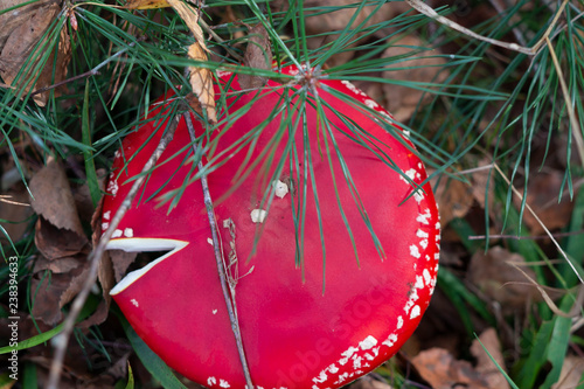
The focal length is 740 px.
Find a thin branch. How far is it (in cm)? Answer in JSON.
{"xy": [89, 71], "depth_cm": 30.4}
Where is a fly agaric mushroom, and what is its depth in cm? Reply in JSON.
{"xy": [269, 264], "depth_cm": 30.2}
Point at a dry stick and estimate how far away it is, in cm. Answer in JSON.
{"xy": [221, 261], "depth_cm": 29.9}
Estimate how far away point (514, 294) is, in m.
0.410
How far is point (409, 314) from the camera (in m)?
0.308
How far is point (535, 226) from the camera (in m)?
0.431
